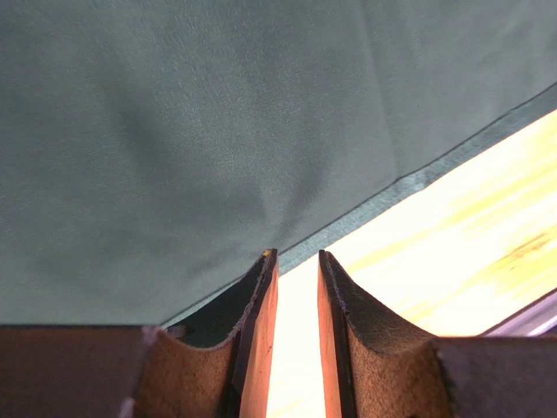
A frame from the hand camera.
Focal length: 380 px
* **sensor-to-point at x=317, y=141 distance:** 175 millimetres.
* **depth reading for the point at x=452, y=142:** 205 millimetres.
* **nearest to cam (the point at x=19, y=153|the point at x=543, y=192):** The point at x=19, y=153.
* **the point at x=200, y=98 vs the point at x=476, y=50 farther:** The point at x=476, y=50.
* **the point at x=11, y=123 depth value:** 132 millimetres.
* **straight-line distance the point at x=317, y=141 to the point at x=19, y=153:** 116 millimetres.
